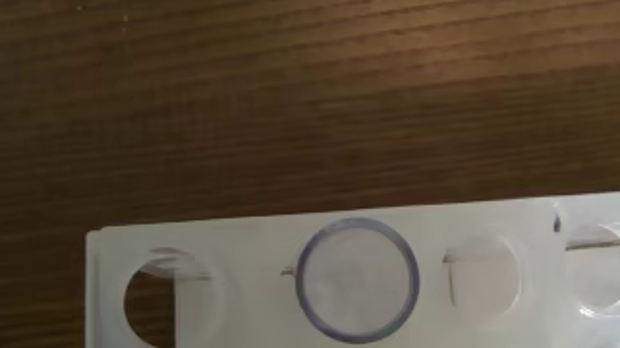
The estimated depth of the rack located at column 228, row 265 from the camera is 0.119 m.
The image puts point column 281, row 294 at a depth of 0.119 m.
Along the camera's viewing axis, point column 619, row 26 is 0.235 m out.
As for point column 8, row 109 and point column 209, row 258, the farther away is point column 8, row 109.
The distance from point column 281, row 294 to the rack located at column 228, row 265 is 0.011 m.
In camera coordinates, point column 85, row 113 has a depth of 0.225 m.
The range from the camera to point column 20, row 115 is 0.225 m.
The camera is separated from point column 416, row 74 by 0.228 m.
